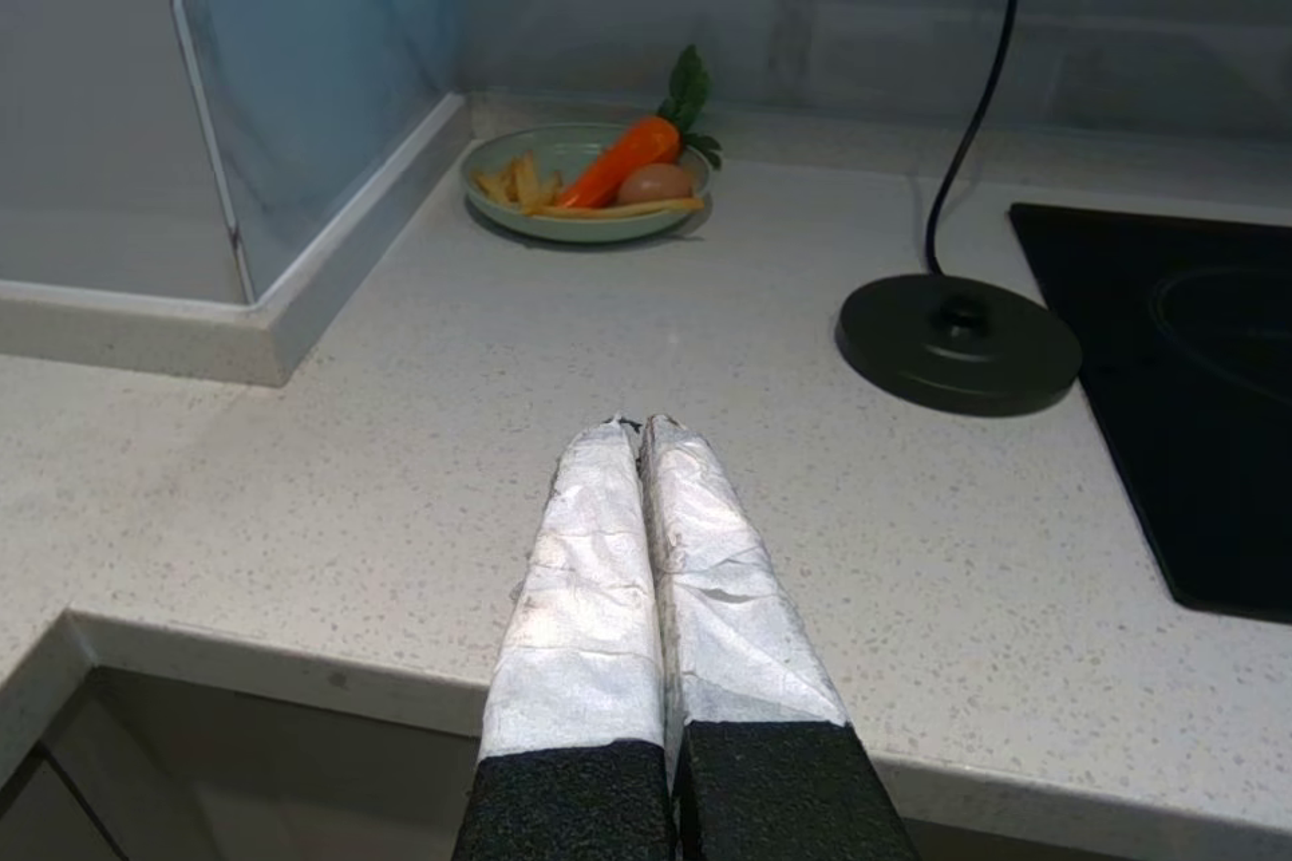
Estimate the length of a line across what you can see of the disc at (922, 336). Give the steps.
Actual size ≈ 13.4 cm
Opposite edges: (840, 316), (1075, 374)
Size in pixels = √((1075 − 840)² + (374 − 316)²) = 242 px
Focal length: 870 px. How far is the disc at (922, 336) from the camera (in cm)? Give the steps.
Distance = focal length × actual size ÷ size in pixels = 870 × 13.4 ÷ 242 = 48.2 cm
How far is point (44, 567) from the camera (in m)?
0.392
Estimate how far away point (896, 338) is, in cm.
51.4
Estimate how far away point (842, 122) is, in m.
0.729
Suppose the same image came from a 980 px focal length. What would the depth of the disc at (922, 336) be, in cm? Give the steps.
Distance = focal length × actual size ÷ size in pixels = 980 × 13.4 ÷ 242 = 54.3 cm
